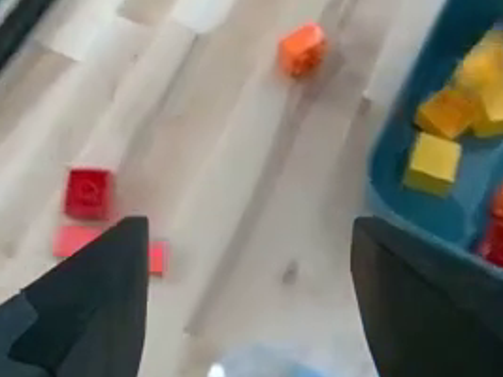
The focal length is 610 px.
Prompt: Is the yellow block @ (x=432, y=164) too wide to be grasped by fingers that can open only to 0.06 m?
Response: No

Prompt: Identify the direction, left or right, in which the yellow block @ (x=432, y=164) must move to be horizontally centred in the picture.
Response: Left

